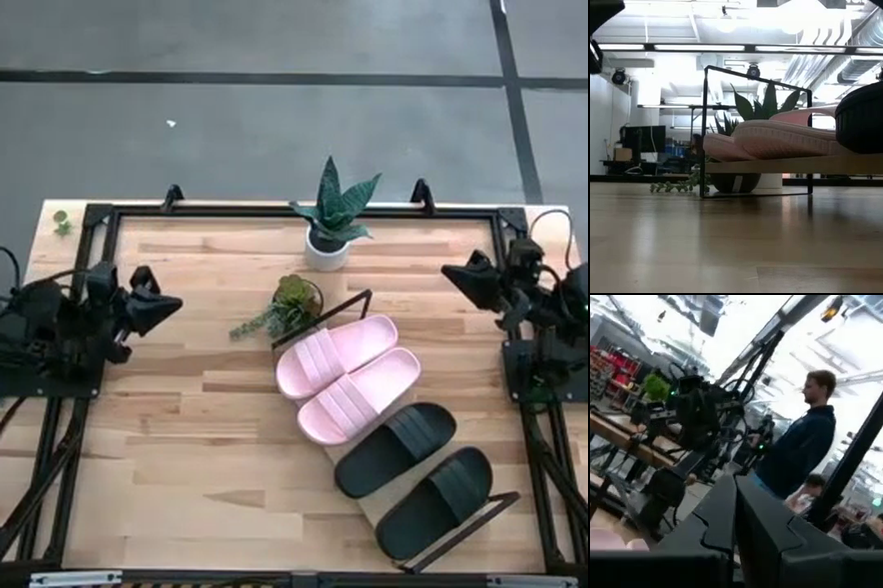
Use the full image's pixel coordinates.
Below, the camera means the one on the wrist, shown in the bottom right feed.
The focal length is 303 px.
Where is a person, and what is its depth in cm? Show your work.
Position in the image: (802, 445)
Endpoints: (789, 426), (829, 450)
Span in pixels = sqrt((829 - 789)**2 + (450 - 426)**2) = 47 px
True span ~ 35.4 cm
Depth = focal length * true span / span in pixels = 303 * 35.4 / 47 = 228.2 cm
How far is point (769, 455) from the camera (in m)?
2.461
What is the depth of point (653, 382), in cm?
280.5
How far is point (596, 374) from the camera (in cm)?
498.8
